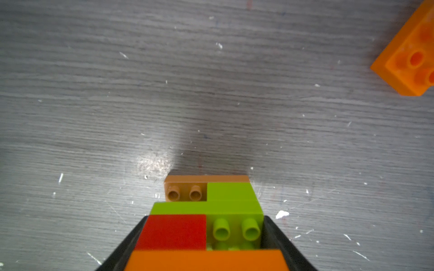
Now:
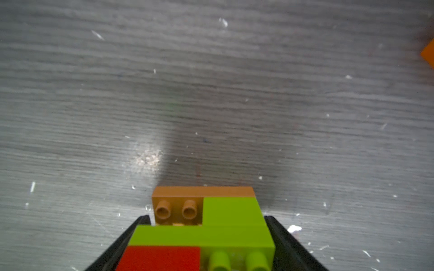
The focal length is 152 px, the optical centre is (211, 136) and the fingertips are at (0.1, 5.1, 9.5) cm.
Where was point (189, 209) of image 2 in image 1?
[195, 192]
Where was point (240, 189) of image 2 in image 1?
[236, 177]
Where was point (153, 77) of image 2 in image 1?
[165, 86]
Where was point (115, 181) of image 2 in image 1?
[130, 172]
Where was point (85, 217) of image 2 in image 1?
[103, 205]
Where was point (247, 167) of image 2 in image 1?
[240, 158]
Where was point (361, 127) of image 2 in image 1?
[330, 124]
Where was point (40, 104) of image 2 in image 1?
[74, 108]
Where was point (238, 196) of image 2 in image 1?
[235, 181]
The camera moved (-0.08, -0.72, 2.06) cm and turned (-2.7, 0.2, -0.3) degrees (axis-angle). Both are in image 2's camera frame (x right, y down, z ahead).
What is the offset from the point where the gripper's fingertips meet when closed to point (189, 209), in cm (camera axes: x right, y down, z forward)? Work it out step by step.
In image 1: (195, 192)
Lens distortion: small
With the camera's turn undone = (195, 192) rotated by (2.7, -0.2, 0.3) degrees = (194, 184)
Disparity in y = 184 - 209 = -25 px
Pixels from centre = 184 - 136 = 48 px
Depth = (focal length · move down - pixels from centre · move ahead) / disparity = (152 · (-0.72) - 48 · 2.06) / (-25) = (-109.44 - 98.88) / (-25) = -208.32 / (-25) = 8.3 cm
Right of the camera ≈ -1.2 cm
Down from the camera ≈ 3.7 cm
Offset = (right, down, depth) - fingertips = (-1.2, 3.7, 8.3) - (0.1, 5.1, 9.5) = (-1.3, -1.4, -1.2) cm
Would the fingertips close on that exact spot? maybe
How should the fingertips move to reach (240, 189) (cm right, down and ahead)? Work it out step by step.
In image 1: (236, 177)
Lens distortion: small
With the camera's turn undone = (236, 177) rotated by (2.7, -0.2, 0.3) degrees = (235, 170)
Disparity in y = 170 - 189 = -19 px
Pixels from centre = 170 - 136 = 34 px
Depth = (focal length · move down - pixels from centre · move ahead) / disparity = (152 · (-0.72) - 34 · 2.06) / (-19) = (-109.44 - 70.04) / (-19) = -179.48 / (-19) = 9.4 cm
Right of the camera ≈ 1.8 cm
Down from the camera ≈ 3.1 cm
Offset = (right, down, depth) - fingertips = (1.8, 3.1, 9.4) - (0.1, 5.1, 9.5) = (1.7, -2.0, -0.1) cm
Would the fingertips close on that exact spot? no
